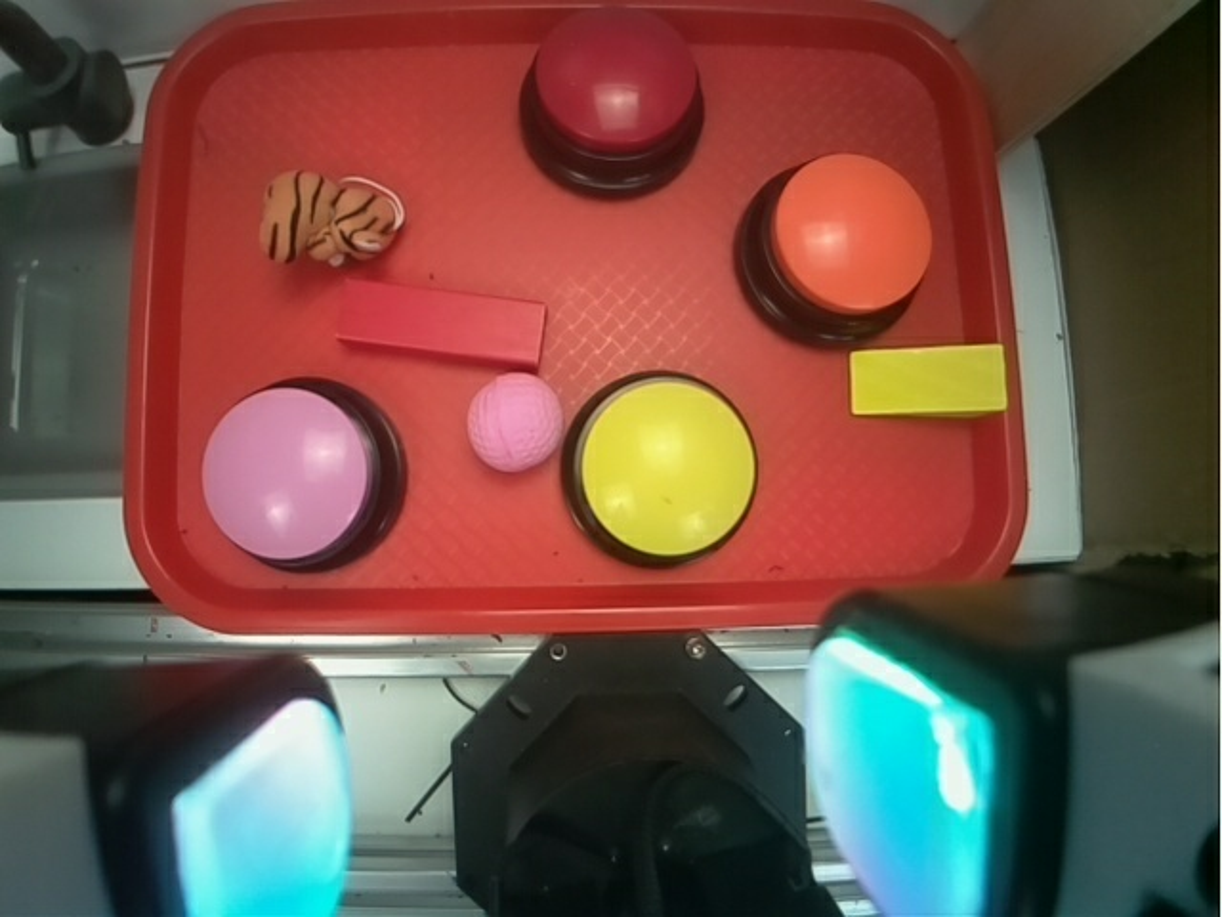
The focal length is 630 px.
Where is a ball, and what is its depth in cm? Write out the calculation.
Location: (514, 421)
Edge pixels: (515, 373), (515, 472)
Apparent size = 472 - 373 = 99 px
Real size ≈ 4.0 cm
Depth = focal length * real size / apparent size = 630 * 4.0 / 99 = 25.5 cm
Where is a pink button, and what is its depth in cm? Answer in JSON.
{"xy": [293, 474], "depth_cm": 25.2}
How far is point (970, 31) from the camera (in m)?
0.293
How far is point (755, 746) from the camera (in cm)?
26.0
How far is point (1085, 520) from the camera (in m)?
0.294
